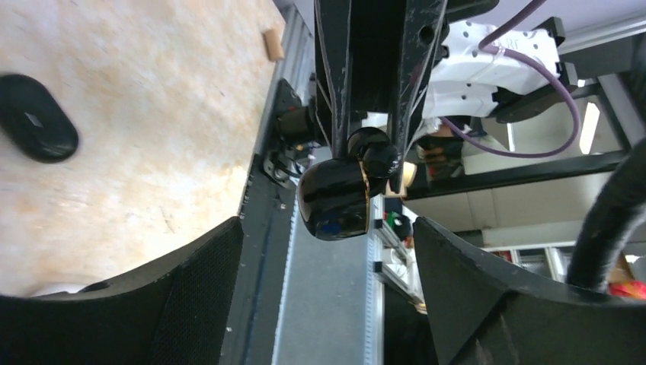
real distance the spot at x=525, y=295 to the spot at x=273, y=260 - 444 millimeters
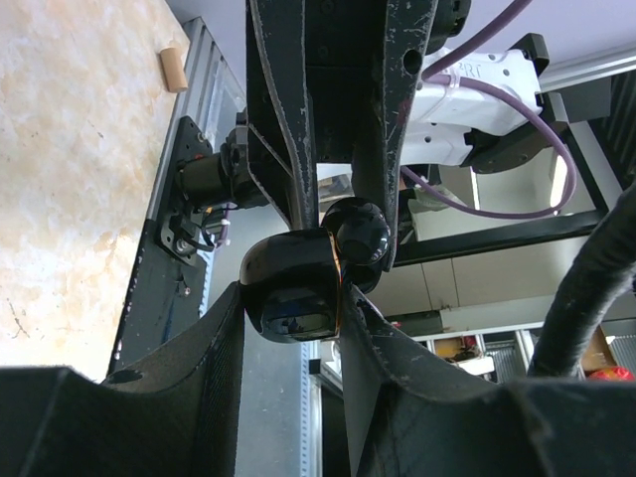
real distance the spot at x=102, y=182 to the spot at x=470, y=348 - 4438 millimeters
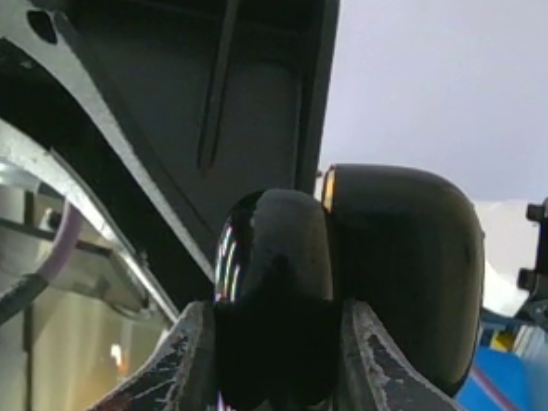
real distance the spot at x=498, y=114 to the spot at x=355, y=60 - 158 millimeters
